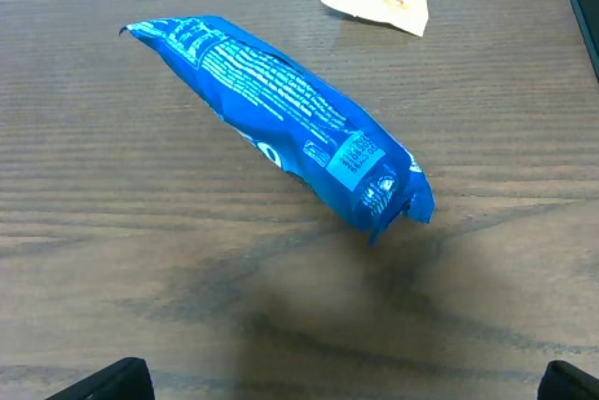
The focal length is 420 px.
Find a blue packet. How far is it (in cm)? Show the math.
Location: (313, 131)
Edges: (257, 147), (315, 75)
Size in the image = √((315 − 257)² + (147 − 75)²) = 92 px
Real size ≈ 4.5 cm
Depth = focal length × real size ÷ size in the image = 420 × 4.5 ÷ 92 = 20.5 cm
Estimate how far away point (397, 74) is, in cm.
25.0
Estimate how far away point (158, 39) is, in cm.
21.8
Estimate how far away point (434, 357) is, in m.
0.190
